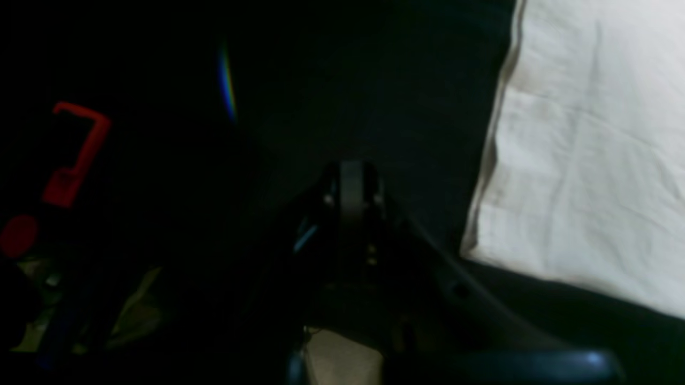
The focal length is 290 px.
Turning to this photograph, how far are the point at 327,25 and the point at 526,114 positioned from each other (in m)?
0.145

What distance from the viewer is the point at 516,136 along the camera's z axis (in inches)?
7.40

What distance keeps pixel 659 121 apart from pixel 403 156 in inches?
7.06

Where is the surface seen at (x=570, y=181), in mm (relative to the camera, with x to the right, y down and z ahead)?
(142, -9, 184)

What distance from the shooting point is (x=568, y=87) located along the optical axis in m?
0.194

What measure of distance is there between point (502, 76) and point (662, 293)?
169 millimetres

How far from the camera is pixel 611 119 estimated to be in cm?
19.2

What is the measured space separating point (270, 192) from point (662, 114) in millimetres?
268

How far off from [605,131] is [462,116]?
9.7 cm

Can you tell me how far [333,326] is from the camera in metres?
0.161

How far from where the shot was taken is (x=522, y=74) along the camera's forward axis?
0.639ft

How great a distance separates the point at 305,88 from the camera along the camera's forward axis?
0.186 metres

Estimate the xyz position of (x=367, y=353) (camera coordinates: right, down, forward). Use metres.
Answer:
(0.011, 0.087, 0.160)

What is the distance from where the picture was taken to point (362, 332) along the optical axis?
16.1 centimetres

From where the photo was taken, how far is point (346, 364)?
0.159 m

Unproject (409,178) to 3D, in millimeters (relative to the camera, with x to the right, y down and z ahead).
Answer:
(38, -10, 180)

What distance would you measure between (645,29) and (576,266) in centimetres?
18.4

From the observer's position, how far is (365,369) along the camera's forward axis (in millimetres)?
159
